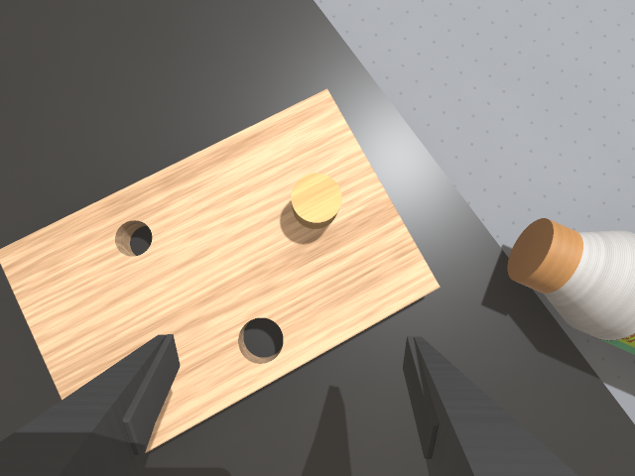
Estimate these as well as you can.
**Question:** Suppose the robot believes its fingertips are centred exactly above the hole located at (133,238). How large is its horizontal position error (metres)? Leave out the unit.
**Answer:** 0.082

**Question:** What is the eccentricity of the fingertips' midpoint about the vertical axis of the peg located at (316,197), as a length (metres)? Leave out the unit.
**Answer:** 0.057

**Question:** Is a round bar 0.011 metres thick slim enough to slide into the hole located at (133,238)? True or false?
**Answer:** True.

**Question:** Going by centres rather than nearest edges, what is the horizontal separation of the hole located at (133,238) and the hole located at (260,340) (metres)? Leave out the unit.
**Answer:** 0.072

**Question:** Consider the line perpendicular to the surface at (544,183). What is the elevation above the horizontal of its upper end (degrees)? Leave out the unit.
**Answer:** 90

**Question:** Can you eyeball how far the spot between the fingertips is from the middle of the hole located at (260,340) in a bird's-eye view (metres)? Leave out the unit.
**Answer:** 0.014

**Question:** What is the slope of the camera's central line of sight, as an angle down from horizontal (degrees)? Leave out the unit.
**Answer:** 82

